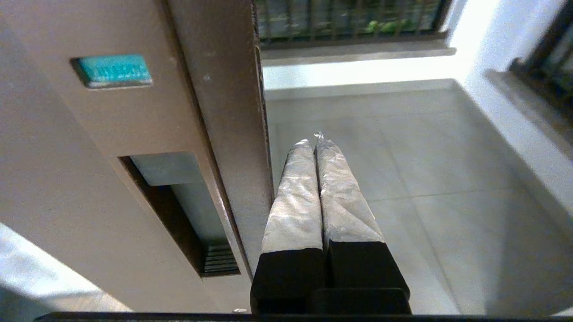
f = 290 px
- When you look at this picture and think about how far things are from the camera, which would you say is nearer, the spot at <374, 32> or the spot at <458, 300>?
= spot at <458, 300>
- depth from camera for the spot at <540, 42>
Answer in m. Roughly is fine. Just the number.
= 1.4
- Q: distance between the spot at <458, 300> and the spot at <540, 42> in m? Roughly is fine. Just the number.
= 1.3
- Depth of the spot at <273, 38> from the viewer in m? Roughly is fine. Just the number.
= 1.7
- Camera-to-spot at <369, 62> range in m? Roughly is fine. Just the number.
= 1.7
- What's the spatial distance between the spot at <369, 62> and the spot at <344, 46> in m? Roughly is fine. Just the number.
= 0.2
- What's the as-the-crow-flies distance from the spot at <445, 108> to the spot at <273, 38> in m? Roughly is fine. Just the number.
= 1.1
